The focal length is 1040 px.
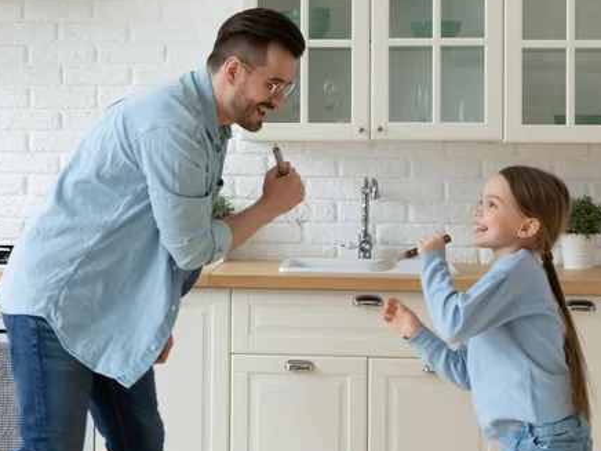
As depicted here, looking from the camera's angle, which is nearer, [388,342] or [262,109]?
[262,109]

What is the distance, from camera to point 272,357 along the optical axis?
119 inches

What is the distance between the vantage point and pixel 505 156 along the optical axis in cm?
354

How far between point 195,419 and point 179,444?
0.29 ft

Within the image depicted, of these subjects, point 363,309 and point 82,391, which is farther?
point 363,309

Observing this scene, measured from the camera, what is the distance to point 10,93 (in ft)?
12.2

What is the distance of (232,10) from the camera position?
3.63 meters

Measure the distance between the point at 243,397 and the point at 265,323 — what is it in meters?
0.23

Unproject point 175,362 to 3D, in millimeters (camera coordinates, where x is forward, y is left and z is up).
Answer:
(3048, 363, -398)

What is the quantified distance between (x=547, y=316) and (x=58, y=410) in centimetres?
102

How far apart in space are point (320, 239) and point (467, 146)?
1.97 ft

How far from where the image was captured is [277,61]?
85.1 inches

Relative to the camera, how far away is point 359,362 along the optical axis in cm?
299

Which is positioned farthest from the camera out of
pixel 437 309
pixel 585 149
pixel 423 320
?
pixel 585 149

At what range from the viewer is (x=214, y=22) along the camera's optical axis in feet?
11.9

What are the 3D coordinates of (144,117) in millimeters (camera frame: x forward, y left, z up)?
(2099, 314, 216)

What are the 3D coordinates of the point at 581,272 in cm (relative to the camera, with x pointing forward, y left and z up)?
(322, -88, -15)

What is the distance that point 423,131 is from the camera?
325 centimetres

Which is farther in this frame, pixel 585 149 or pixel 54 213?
pixel 585 149

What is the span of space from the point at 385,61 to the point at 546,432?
1.55 metres

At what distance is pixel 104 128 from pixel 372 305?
3.60 ft

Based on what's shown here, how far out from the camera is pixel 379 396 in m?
2.99

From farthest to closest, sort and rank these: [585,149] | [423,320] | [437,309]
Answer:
[585,149]
[423,320]
[437,309]
